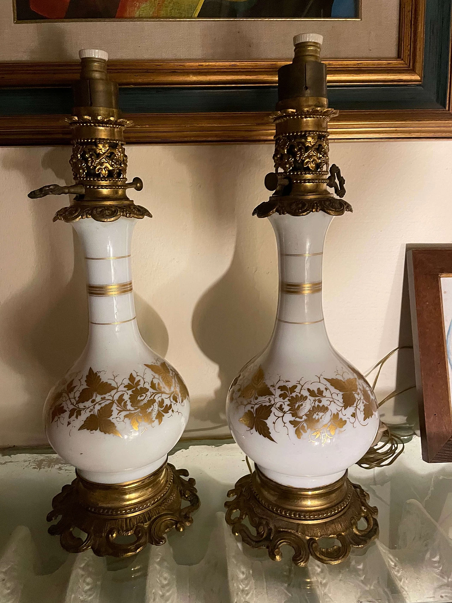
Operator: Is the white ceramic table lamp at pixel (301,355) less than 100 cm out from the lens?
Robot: yes
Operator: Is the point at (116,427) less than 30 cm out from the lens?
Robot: no
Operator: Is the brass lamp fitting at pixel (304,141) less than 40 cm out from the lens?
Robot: no
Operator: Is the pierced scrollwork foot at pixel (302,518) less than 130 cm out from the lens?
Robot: yes
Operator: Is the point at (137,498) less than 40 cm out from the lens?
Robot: no
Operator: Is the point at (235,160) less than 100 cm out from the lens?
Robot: yes
